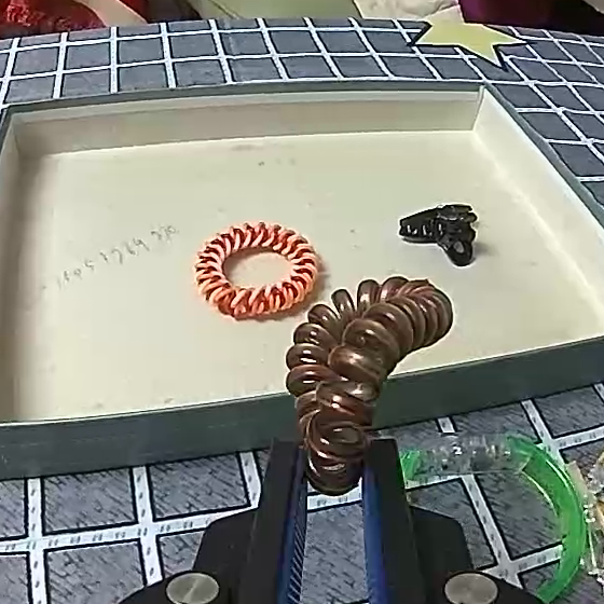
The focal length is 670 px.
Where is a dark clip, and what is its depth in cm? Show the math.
Location: (445, 227)
Edge pixels: (399, 227), (474, 236)
Size in the image = √((474 - 399)² + (236 - 227)²) = 76 px
Actual size ≈ 3.7 cm
Depth = focal length · actual size / size in the image = 670 · 3.7 / 76 = 32.6 cm
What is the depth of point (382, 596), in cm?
8.1
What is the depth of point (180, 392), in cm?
24.7
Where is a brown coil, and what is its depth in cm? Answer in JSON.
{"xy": [349, 343], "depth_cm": 13.9}
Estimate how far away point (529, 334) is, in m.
0.292
